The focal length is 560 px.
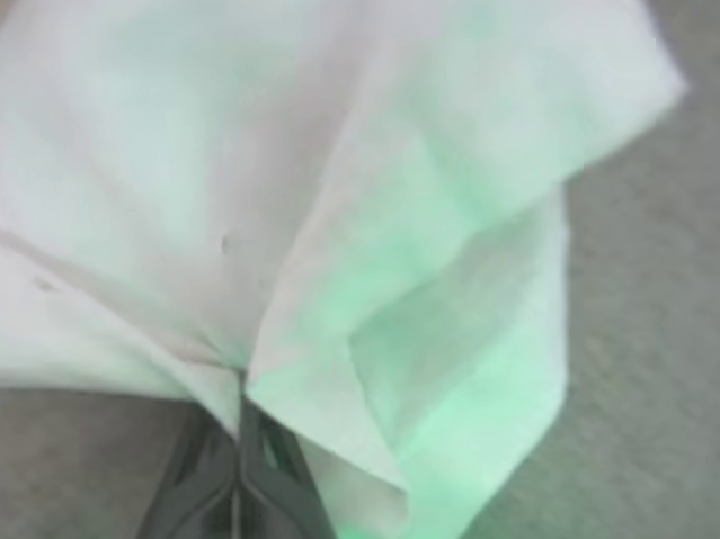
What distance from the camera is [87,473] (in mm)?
84

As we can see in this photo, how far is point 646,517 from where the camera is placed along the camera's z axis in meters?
0.119

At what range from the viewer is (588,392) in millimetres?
117

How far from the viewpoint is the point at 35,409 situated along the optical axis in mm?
82

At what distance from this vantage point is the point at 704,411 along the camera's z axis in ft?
0.425

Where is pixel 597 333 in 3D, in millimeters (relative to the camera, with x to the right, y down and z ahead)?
(45, 13, 120)

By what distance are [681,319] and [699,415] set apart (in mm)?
20

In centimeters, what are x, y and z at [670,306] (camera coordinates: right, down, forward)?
(6.2, 0.8, 13.0)

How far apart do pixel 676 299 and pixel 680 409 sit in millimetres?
22

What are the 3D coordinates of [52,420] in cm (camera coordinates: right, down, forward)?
(-5.0, 2.5, 8.3)

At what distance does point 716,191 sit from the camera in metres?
0.142

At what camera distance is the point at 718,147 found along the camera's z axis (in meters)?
0.146

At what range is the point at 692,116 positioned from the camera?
14.4cm

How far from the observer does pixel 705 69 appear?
0.489 feet
